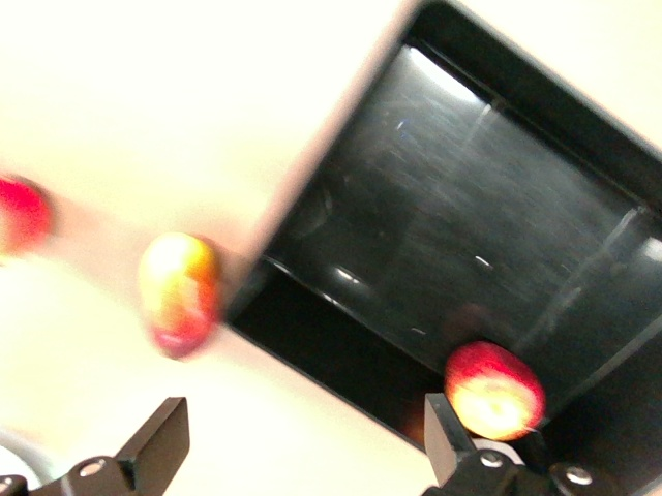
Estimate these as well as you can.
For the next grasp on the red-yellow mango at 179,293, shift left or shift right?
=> For the red-yellow mango at 179,293, it's left.
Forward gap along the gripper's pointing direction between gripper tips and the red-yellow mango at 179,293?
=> It's 7.2 inches.
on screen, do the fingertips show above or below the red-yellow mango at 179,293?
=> The fingertips appear below the red-yellow mango at 179,293 in the image.
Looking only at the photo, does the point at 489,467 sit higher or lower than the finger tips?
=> In the photo, the point at 489,467 appears lower than the finger tips.
